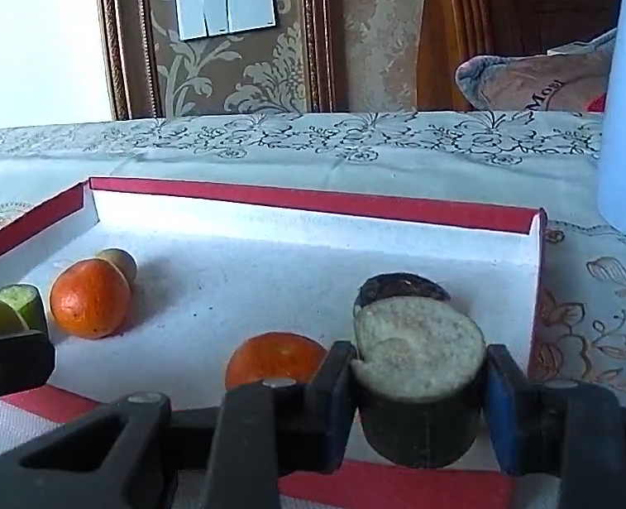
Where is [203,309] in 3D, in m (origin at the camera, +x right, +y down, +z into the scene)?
(-0.059, 0.030, 0.327)

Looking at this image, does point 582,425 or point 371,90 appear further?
point 371,90

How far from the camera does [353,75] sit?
120.6 centimetres

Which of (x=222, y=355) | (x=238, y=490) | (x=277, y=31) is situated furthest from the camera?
(x=277, y=31)

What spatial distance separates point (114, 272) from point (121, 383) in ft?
0.20

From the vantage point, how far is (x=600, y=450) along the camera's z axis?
0.233 ft

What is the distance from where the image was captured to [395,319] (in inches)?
5.43

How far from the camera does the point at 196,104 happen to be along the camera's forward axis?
3.362 feet

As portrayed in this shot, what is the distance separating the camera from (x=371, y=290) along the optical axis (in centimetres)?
28.3

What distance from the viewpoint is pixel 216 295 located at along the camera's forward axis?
1.110 ft

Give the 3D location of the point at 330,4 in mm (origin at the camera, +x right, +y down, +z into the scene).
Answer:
(22, -458, 1075)

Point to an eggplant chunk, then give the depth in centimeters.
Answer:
[421,386], 12.3 centimeters

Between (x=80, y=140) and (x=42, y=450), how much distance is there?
0.64 m

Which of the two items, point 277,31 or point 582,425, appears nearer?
point 582,425

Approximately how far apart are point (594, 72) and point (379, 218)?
90.0cm

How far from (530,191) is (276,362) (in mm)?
272

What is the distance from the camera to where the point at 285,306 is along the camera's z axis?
0.32 metres

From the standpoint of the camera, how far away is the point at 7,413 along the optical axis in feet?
0.85
